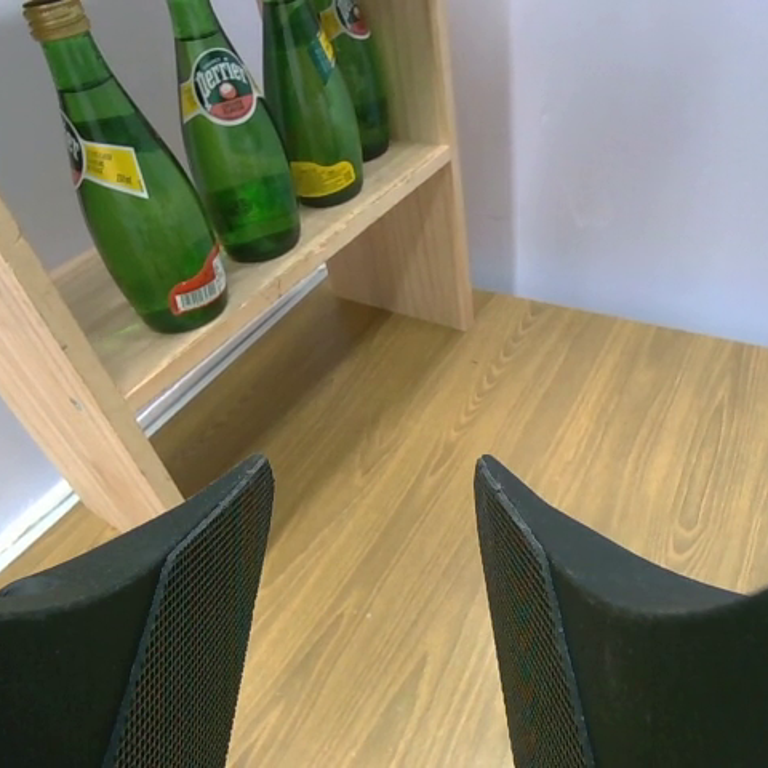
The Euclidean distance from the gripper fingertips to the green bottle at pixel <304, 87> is 15.6 inches.
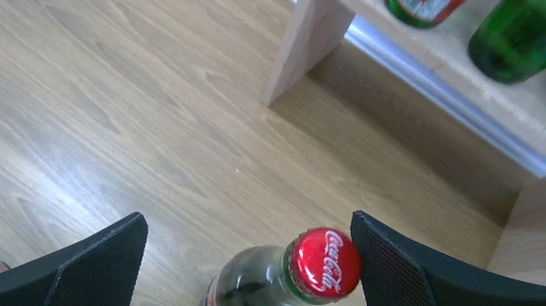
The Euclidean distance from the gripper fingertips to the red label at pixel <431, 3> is 9.8 inches.
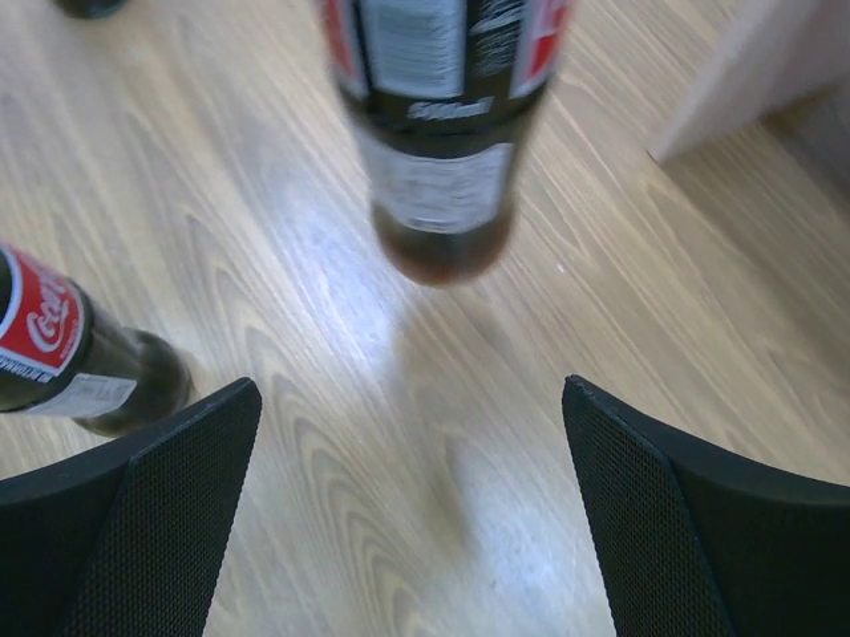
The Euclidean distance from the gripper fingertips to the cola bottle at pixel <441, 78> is 3.2 inches.
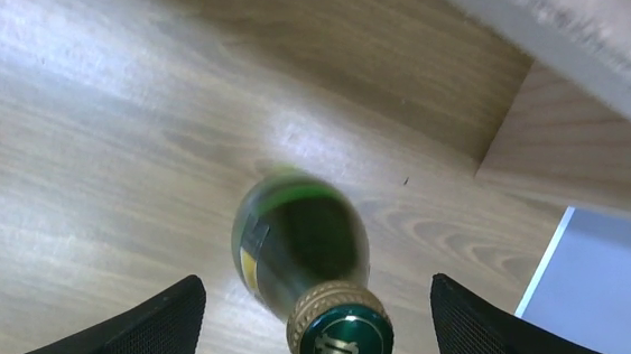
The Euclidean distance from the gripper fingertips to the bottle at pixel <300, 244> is 0.8 inches.
